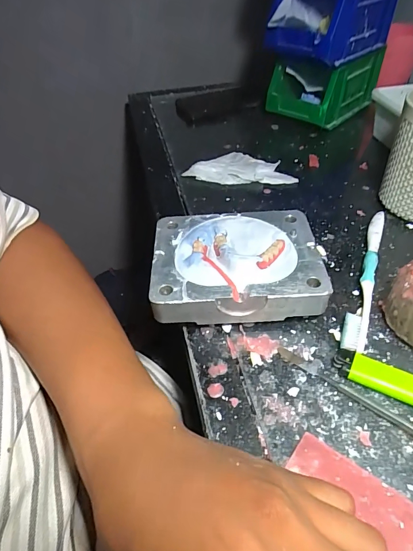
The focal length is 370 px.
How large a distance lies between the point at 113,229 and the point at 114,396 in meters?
1.025

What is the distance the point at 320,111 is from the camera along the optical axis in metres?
0.488

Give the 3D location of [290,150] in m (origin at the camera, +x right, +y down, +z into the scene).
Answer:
(0.117, -0.174, 0.511)

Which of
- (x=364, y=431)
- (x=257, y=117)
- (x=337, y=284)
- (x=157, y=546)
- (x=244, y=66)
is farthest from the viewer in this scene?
(x=244, y=66)

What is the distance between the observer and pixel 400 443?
23.1cm

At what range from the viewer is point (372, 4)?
46.5 cm

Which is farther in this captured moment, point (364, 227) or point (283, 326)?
point (364, 227)

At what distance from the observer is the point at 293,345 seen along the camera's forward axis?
28.5cm

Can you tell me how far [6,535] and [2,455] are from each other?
0.040 m

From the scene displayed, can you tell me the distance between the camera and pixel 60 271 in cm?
29.2

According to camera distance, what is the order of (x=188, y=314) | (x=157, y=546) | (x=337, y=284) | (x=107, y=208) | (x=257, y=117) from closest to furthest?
(x=157, y=546) → (x=188, y=314) → (x=337, y=284) → (x=257, y=117) → (x=107, y=208)

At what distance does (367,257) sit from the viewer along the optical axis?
0.337 m

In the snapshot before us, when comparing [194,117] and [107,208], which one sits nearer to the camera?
[194,117]

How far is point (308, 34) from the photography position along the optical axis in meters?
0.452

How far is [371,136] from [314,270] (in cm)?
34.9

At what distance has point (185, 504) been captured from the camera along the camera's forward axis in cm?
15.3

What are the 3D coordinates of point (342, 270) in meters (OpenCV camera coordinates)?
(0.127, -0.005, 0.342)

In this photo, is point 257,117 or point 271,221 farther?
point 257,117

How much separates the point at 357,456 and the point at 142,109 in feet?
1.880

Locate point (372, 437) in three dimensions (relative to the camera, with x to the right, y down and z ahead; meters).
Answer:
(0.106, 0.103, 0.234)

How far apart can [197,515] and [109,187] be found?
3.244 feet

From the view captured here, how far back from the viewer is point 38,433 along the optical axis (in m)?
0.244

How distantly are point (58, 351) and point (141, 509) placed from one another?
12.0 cm
